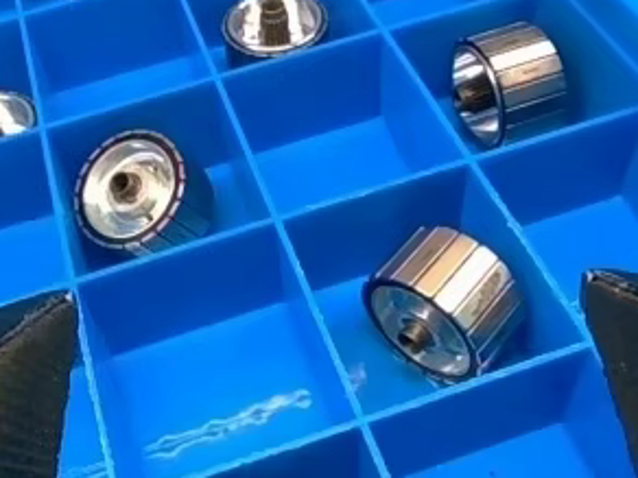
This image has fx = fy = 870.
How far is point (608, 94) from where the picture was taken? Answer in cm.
I'd say 24.2cm.

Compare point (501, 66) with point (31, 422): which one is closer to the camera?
Point (31, 422) is in front.

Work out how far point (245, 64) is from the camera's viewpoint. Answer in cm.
Its depth is about 26.9cm.

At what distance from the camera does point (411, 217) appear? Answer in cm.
It's about 22.5cm away.

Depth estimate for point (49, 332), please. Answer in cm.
That's 9.4cm.

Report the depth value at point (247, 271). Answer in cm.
21.9cm, roughly.

